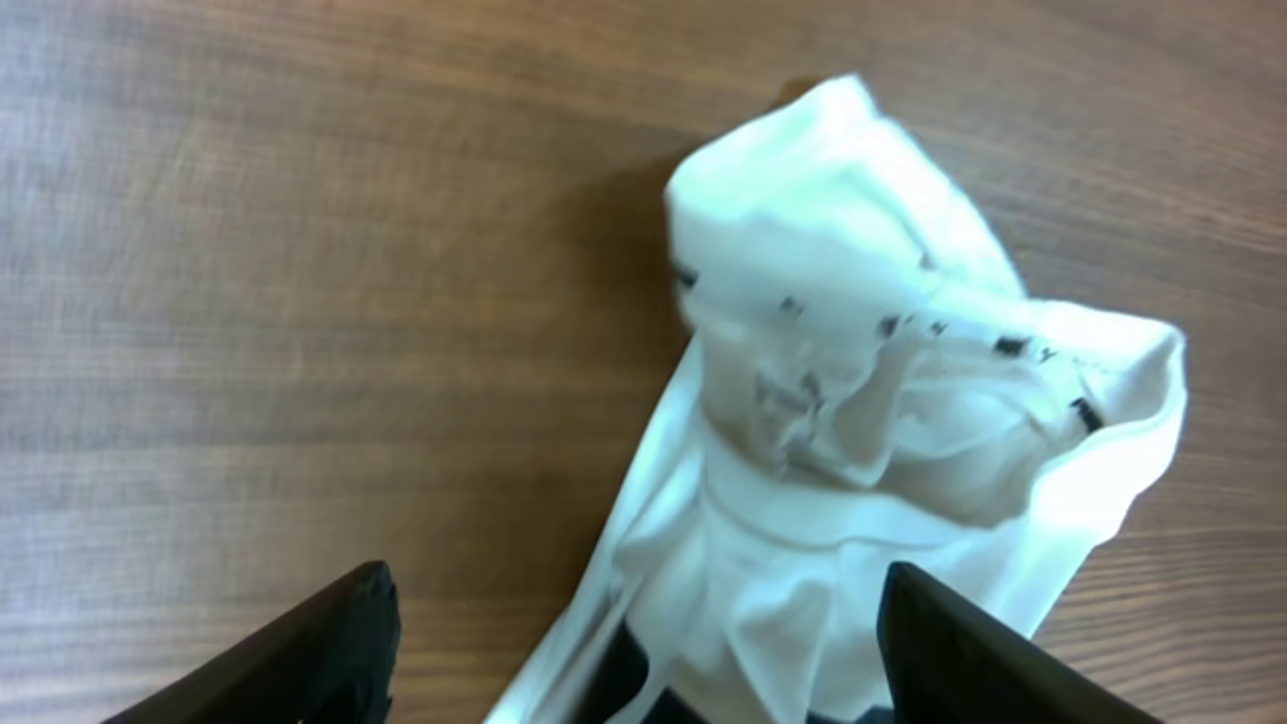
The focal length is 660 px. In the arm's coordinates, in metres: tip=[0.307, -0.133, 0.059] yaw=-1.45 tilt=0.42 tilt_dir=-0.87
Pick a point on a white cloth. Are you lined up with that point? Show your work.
White cloth: at (922, 419)
Where the gripper would land: (537, 436)
Offset right in the image ≈ 0.104 m
Offset up in the image ≈ -0.001 m
Image right, in the arm's axes = (cos(yaw), sin(yaw)) = (cos(-1.45), sin(-1.45)) = (0.121, -0.993)
Image up, in the arm's axes = (-sin(yaw), cos(yaw)) = (0.993, 0.121)
Move = offset right × image right + offset up × image up = 0.104 × (0.121, -0.993) + (-0.001) × (0.993, 0.121) = (0.012, -0.103) m
Target = tip + move = (0.307, -0.133) + (0.012, -0.103) = (0.319, -0.236) m
Distance to move = √(0.012² + (-0.103)²) = 0.104 m
Lined up (within 0.02 m)? 0.104 ≥ 0.02, so no
